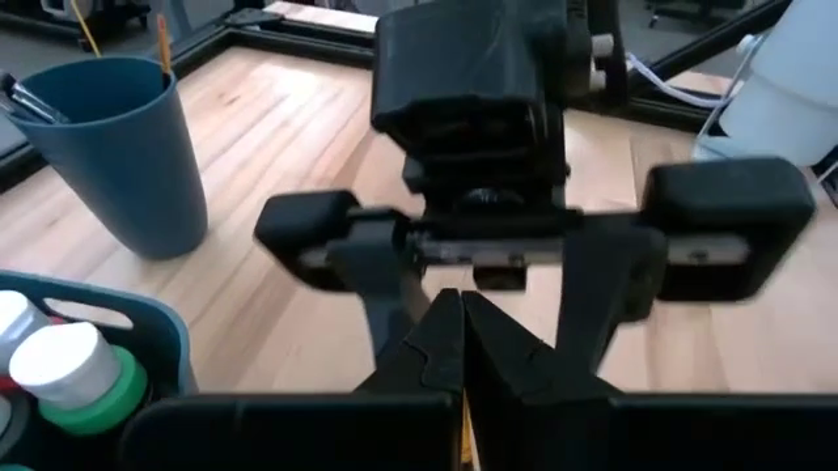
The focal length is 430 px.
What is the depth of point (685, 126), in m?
0.488
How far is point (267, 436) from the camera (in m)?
0.035
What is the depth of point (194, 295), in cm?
29.6
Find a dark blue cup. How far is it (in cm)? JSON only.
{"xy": [121, 155], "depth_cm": 23.9}
